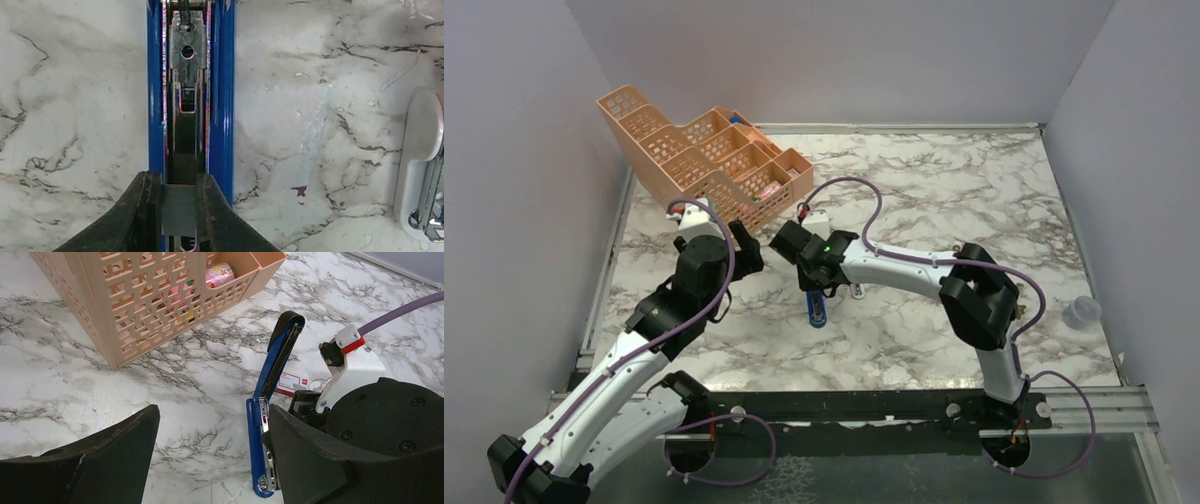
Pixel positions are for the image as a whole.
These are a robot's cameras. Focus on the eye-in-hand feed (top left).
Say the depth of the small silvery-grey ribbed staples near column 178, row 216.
14.7 cm.
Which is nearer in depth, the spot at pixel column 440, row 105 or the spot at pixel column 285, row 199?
The spot at pixel column 440, row 105.
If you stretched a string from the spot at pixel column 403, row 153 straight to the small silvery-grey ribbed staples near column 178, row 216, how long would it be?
9.7 cm.
